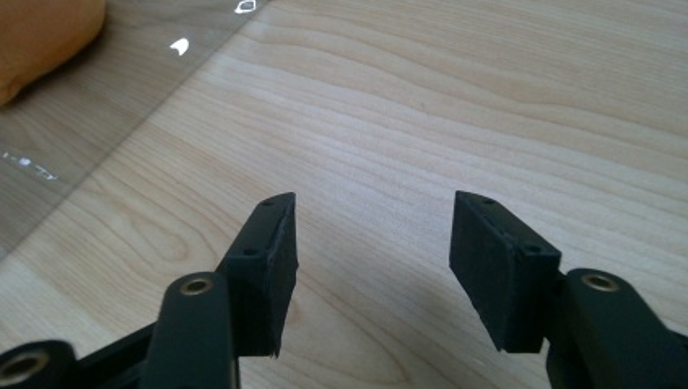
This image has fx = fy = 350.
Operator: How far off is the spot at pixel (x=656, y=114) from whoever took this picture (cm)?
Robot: approximately 14.4 cm
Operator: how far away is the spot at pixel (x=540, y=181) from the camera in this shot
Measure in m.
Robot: approximately 0.135 m
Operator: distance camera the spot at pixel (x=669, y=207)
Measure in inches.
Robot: approximately 4.9 in
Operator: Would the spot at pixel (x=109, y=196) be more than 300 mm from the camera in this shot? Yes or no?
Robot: no
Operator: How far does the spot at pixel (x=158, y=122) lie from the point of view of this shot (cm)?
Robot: approximately 16.8 cm
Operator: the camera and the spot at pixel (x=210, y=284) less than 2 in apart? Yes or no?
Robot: no
